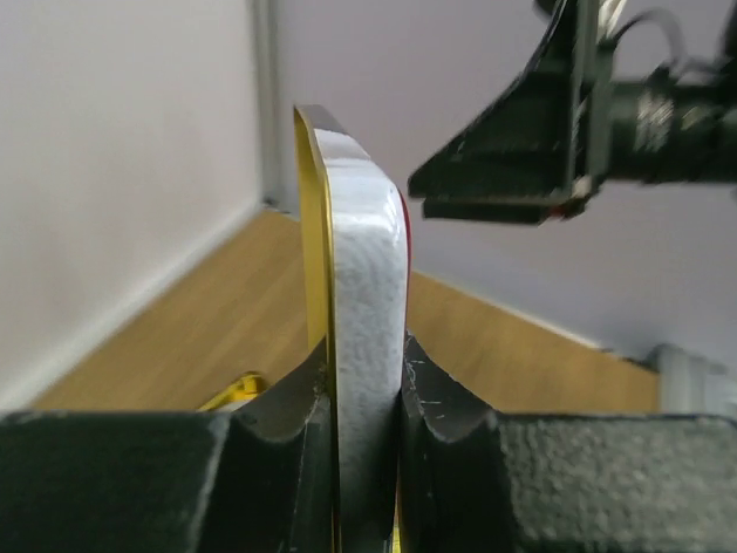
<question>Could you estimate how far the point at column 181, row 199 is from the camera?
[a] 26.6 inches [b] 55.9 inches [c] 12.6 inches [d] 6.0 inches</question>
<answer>[a] 26.6 inches</answer>
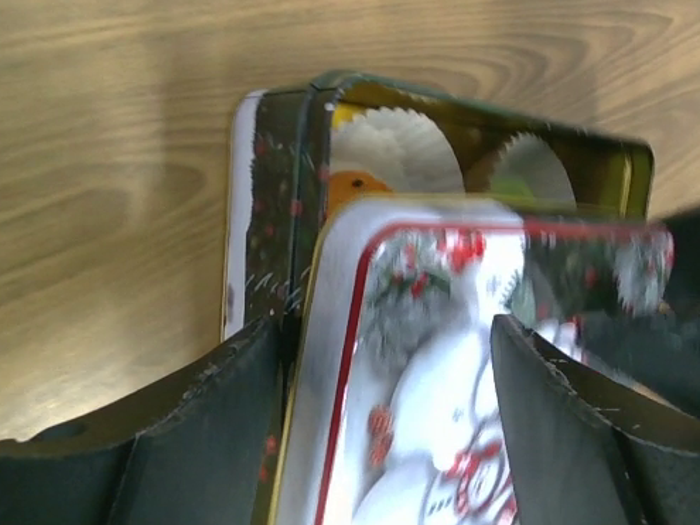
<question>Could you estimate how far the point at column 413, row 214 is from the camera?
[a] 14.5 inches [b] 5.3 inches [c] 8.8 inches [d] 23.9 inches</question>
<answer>[b] 5.3 inches</answer>
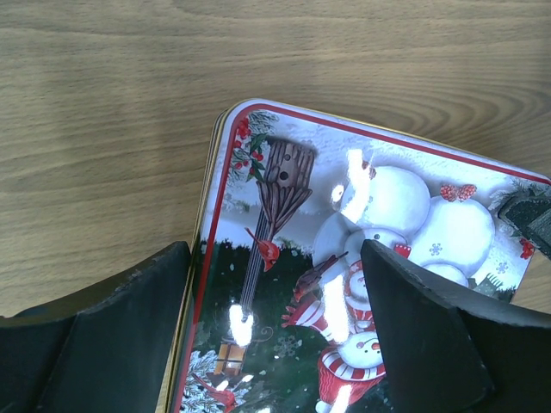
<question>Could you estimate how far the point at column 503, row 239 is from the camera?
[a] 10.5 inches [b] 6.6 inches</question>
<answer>[b] 6.6 inches</answer>
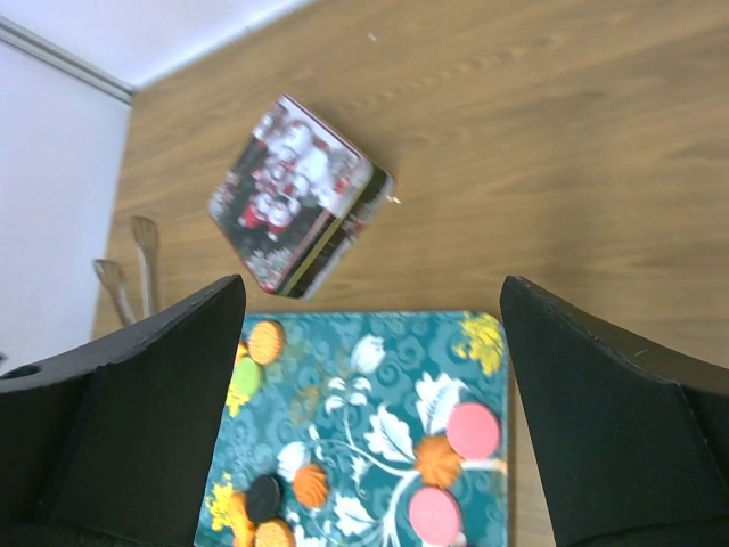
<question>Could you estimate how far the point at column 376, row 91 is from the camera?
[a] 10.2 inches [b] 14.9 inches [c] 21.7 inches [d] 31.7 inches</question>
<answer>[c] 21.7 inches</answer>
